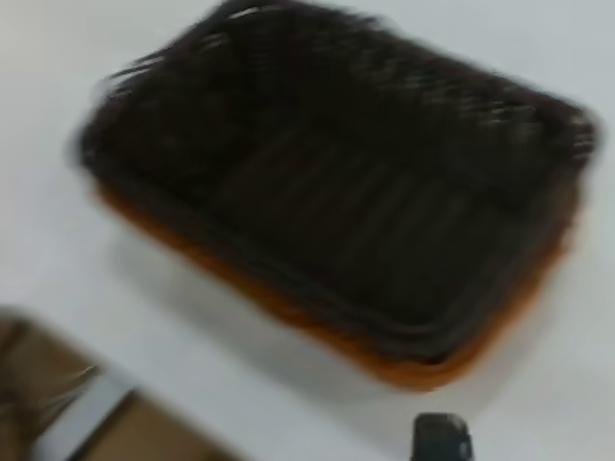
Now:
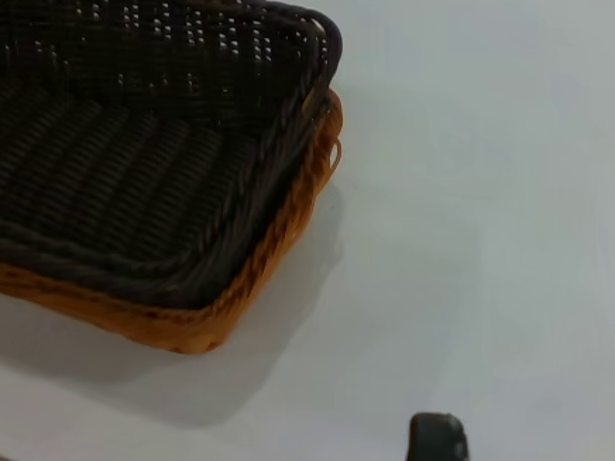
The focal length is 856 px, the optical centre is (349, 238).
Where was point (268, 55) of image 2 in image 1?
[530, 138]
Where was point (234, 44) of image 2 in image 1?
[498, 122]
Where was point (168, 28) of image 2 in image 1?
[442, 100]
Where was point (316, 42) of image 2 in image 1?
[581, 142]
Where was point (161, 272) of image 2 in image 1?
[410, 332]
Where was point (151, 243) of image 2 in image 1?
[394, 288]
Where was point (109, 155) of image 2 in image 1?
[368, 200]
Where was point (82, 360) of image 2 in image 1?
[320, 380]
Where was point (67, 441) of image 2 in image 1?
[299, 449]
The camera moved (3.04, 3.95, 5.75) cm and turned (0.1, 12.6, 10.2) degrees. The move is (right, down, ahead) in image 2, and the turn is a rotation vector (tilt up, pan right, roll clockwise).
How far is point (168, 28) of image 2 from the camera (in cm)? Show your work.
Match in image 1: (442, 100)
Lens distortion: small
Without the rotation = (442, 100) rotated by (-0.1, -12.6, -10.2) degrees = (228, 104)
Parallax in y = 104 − 28 = 76 px
Pixels from centre = 104 − 238 = -134 px
Depth = (focal length × move down − pixels from centre × move ahead) / parallax = (856 × 3.95 − (-134) × 5.75) / 76 = (3381.2 − (-770.5)) / 76 = 4151.7 / 76 = 54.6 cm
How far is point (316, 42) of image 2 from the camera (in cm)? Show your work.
Match in image 1: (581, 142)
Lens distortion: small
Without the rotation = (581, 142) rotated by (-0.1, -12.6, -10.2) degrees = (369, 125)
Parallax in y = 125 − 42 = 83 px
Pixels from centre = 125 − 238 = -113 px
Depth = (focal length × move down − pixels from centre × move ahead) / parallax = (856 × 3.95 − (-113) × 5.75) / 83 = (3381.2 − (-649.75)) / 83 = 4030.95 / 83 = 48.6 cm
